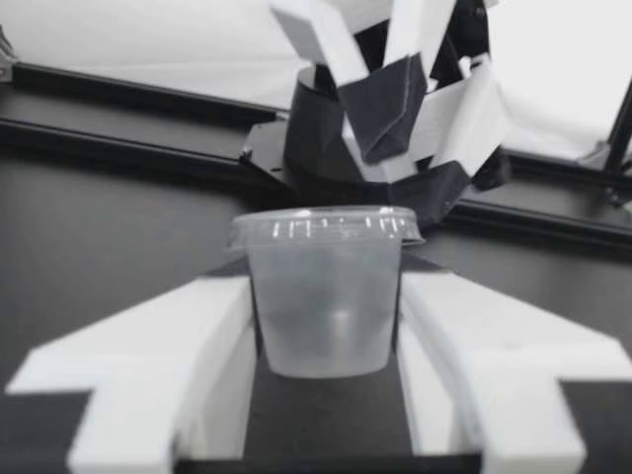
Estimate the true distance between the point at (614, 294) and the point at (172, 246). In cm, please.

35.2 cm

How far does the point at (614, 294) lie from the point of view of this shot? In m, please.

0.510 m

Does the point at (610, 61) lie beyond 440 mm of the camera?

yep

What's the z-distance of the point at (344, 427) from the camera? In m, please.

0.339 m

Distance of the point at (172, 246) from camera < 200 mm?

nope

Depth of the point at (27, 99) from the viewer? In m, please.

0.669 m

